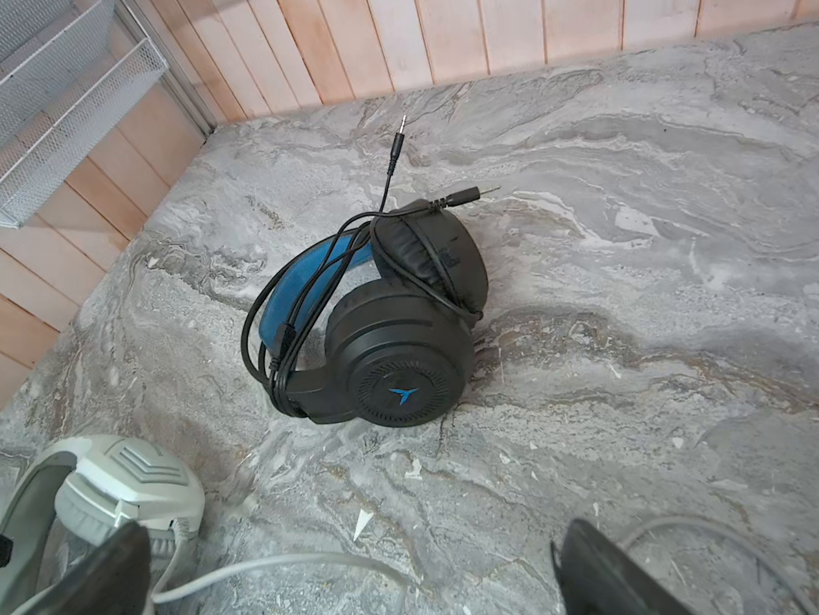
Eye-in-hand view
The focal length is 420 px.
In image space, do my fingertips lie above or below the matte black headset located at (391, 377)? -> below
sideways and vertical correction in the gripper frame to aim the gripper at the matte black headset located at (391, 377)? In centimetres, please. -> 2.7 cm to the right, 6.8 cm down
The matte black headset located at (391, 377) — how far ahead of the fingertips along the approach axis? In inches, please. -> 5.9 in
